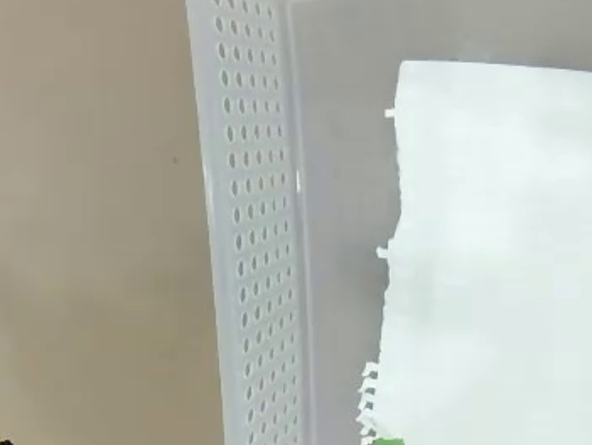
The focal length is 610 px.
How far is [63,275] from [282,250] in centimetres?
17.5

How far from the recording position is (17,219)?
401 mm

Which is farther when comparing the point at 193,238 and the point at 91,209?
the point at 91,209

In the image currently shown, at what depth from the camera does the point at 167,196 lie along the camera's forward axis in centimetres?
35.0

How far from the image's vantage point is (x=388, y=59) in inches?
11.52

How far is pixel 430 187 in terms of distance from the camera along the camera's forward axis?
0.958ft

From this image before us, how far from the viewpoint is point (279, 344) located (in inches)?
11.89

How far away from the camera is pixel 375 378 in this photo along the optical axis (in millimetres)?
316

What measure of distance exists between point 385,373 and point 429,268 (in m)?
0.061

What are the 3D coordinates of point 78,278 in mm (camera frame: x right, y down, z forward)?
(-144, 36, 387)

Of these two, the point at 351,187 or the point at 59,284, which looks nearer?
the point at 351,187

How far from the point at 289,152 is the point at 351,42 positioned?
0.064m

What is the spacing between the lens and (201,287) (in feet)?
1.150

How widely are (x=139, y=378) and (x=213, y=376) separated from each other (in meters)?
0.057

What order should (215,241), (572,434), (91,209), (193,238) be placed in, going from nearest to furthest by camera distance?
(215,241), (572,434), (193,238), (91,209)

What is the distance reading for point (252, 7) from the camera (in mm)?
278

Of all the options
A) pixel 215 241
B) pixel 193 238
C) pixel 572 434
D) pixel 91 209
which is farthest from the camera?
pixel 91 209

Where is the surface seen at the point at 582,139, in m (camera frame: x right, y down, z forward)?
(0.133, -0.041, 0.262)

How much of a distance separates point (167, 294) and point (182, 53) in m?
0.143

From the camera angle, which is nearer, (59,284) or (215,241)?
(215,241)

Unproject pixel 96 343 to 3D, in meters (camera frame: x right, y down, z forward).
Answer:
(-0.133, 0.080, 0.389)

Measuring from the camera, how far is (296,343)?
0.318 m

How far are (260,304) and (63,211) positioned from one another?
0.576 ft
